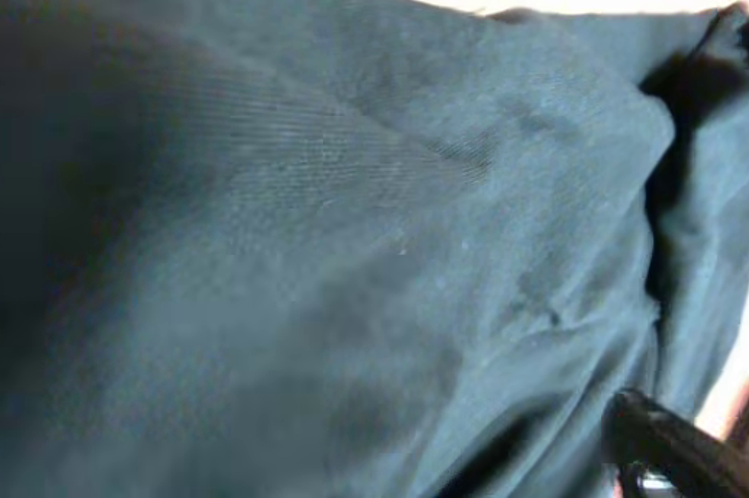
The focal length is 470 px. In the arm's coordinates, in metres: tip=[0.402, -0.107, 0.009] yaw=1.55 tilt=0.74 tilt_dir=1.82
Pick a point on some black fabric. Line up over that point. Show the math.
Black fabric: pixel (360, 220)
Where the gripper would land: (377, 380)
Gap right in the picture ≈ -0.003 m
Gap up in the picture ≈ 0.036 m
Picture right, in the arm's axes = (cos(yaw), sin(yaw)) = (cos(1.55), sin(1.55)) = (0.021, 1.000)
Picture up, in the arm's axes = (-sin(yaw), cos(yaw)) = (-1.000, 0.021)
Move = gap right · picture right + gap up · picture up = -0.003 · (0.021, 1.000) + 0.036 · (-1.000, 0.021) = (-0.036, -0.002) m
Goal = tip + move = (0.402, -0.107) + (-0.036, -0.002) = (0.366, -0.109) m
Distance to move = √((-0.036)² + (-0.002)²) = 0.036 m
Lined up before moving (within 0.02 m)? 0.036 ≥ 0.02, so no
